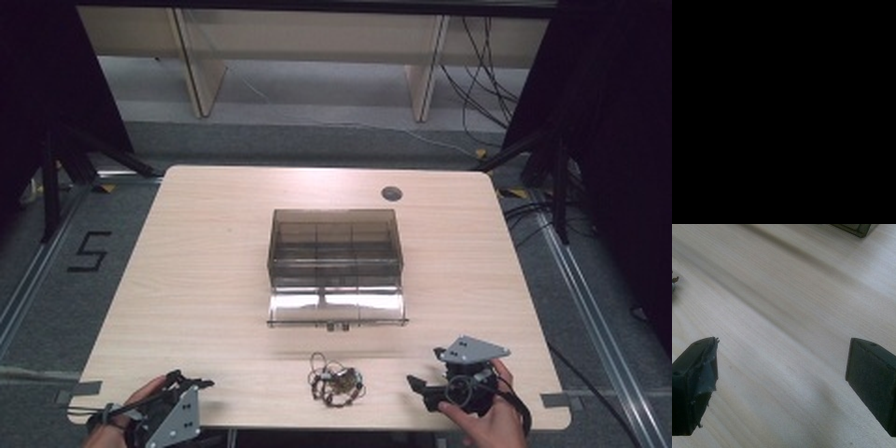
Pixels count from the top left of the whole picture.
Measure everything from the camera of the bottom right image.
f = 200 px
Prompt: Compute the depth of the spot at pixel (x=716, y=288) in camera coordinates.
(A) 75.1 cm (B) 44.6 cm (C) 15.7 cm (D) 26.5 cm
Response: (C)

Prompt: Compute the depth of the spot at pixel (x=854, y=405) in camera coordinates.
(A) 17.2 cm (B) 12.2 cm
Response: (B)

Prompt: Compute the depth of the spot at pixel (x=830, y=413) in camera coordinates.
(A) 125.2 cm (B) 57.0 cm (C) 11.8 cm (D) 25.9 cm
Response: (C)

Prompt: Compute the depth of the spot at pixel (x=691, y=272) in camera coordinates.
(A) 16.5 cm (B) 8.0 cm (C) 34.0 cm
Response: (A)

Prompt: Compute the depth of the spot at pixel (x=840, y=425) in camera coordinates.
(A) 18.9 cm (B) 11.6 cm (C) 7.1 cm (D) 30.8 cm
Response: (B)

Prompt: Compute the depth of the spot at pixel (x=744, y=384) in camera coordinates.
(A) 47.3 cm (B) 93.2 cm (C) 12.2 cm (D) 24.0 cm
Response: (C)

